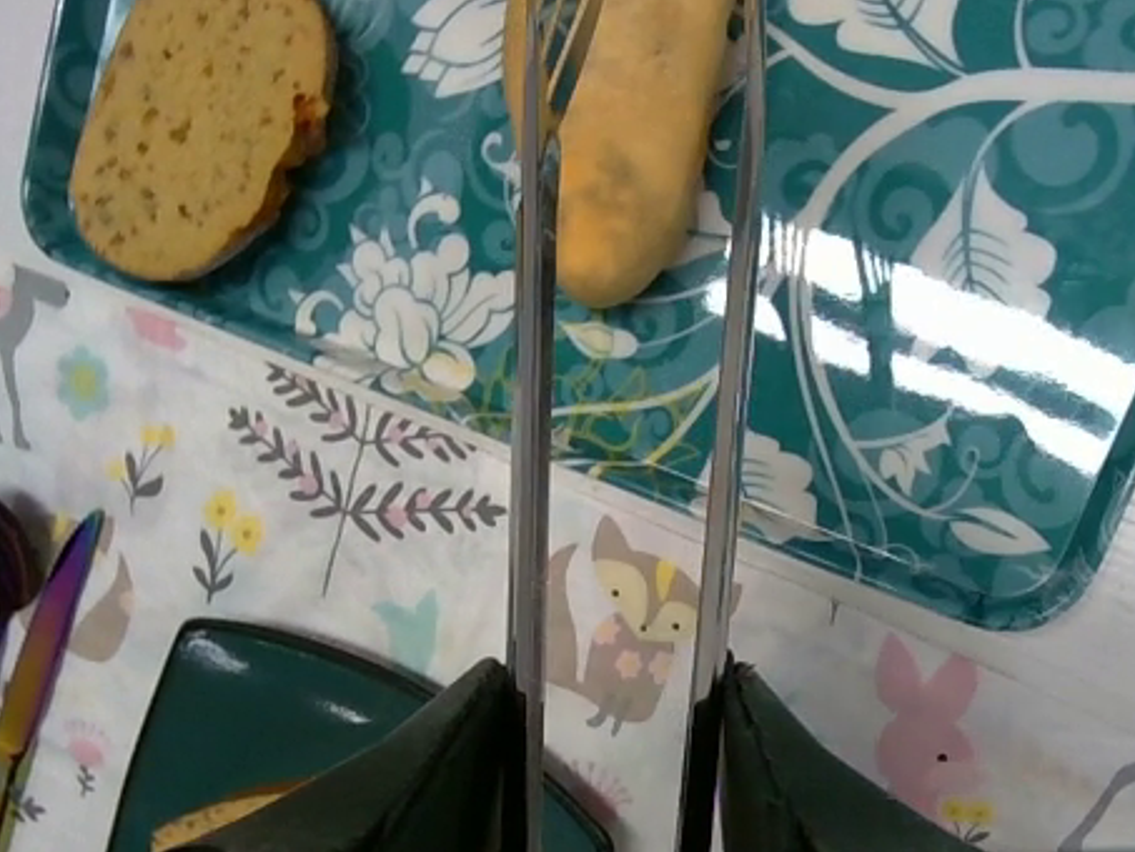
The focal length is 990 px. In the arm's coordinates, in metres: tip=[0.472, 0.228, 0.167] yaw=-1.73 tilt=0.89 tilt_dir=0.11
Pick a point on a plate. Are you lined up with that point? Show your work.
Plate: pixel (1026, 154)
Spot straight below the gripper: (795, 613)
Error right in the picture: about 0.061 m
Error up in the picture: about 0.123 m
Picture right, in the arm's axes = (cos(yaw), sin(yaw)) = (cos(-1.73), sin(-1.73)) = (-0.159, -0.987)
Picture up, in the arm's axes = (-sin(yaw), cos(yaw)) = (0.987, -0.159)
Move = error right * picture right + error up * picture up = 0.061 * (-0.159, -0.987) + 0.123 * (0.987, -0.159) = (0.112, -0.080) m
Goal = tip + move = (0.472, 0.228) + (0.112, -0.080) = (0.584, 0.148) m
Distance to move = sqrt(0.112^2 + (-0.080)^2) = 0.138 m
Lined up (within 0.02 m)? 0.138 >= 0.02, so no
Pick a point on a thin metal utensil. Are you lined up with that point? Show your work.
Thin metal utensil: pixel (519, 805)
Spot straight below the gripper: (795, 613)
Error right in the picture: about -0.009 m
Error up in the picture: about -0.015 m
Picture right, in the arm's axes = (cos(yaw), sin(yaw)) = (cos(-1.73), sin(-1.73)) = (-0.159, -0.987)
Picture up, in the arm's axes = (-sin(yaw), cos(yaw)) = (0.987, -0.159)
Move = error right * picture right + error up * picture up = -0.009 * (-0.159, -0.987) + (-0.015) * (0.987, -0.159) = (-0.013, 0.011) m
Goal = tip + move = (0.472, 0.228) + (-0.013, 0.011) = (0.459, 0.239) m
Distance to move = sqrt((-0.013)^2 + 0.011^2) = 0.017 m
Lined up (within 0.02 m)? 0.017 < 0.02, so yes
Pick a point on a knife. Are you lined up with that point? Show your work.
Knife: pixel (31, 687)
Spot straight below the gripper: (795, 613)
Error right in the picture: about -0.302 m
Error up in the picture: about -0.038 m
Picture right, in the arm's axes = (cos(yaw), sin(yaw)) = (cos(-1.73), sin(-1.73)) = (-0.159, -0.987)
Picture up, in the arm's axes = (-sin(yaw), cos(yaw)) = (0.987, -0.159)
Move = error right * picture right + error up * picture up = -0.302 * (-0.159, -0.987) + (-0.038) * (0.987, -0.159) = (0.011, 0.304) m
Goal = tip + move = (0.472, 0.228) + (0.011, 0.304) = (0.483, 0.532) m
Distance to move = sqrt(0.011^2 + 0.304^2) = 0.304 m
Lined up (within 0.02 m)? 0.304 >= 0.02, so no
